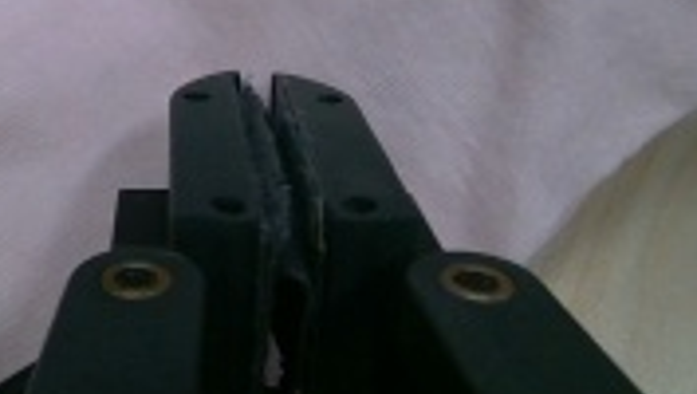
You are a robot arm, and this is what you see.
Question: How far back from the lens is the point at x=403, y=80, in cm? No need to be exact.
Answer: 11 cm

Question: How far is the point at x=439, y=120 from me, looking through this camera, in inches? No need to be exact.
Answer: 4 in

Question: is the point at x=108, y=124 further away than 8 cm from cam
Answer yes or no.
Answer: yes

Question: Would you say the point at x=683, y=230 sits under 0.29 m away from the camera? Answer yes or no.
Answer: yes

